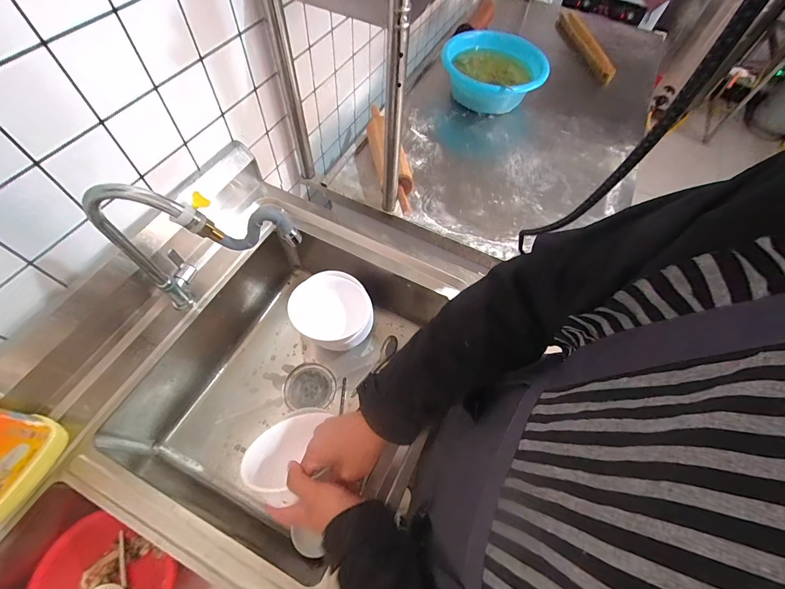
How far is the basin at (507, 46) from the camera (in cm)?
113.3
